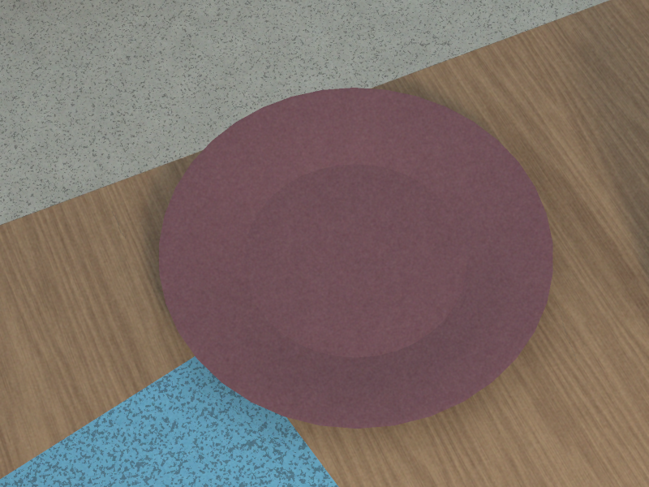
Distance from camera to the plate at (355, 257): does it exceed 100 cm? No
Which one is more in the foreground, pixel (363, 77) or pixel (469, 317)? Pixel (469, 317)
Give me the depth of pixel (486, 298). Around 76.8 cm
